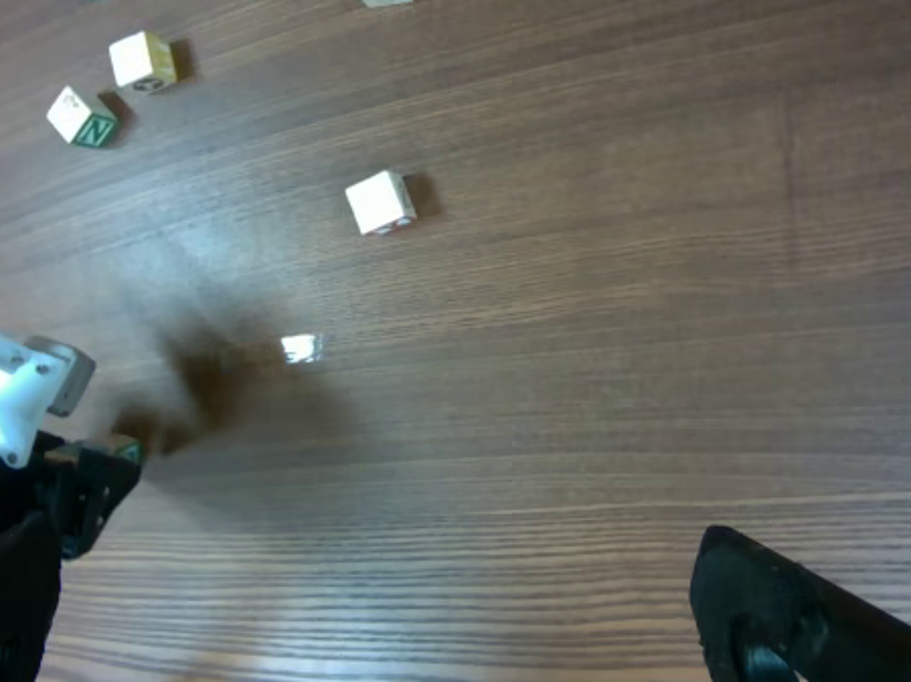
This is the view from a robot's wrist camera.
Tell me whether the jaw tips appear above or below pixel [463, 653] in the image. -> above
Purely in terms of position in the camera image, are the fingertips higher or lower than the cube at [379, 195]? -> lower
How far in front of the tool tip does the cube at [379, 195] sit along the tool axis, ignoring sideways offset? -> 12.8 in
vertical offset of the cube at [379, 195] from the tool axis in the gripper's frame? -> down by 1.1 in
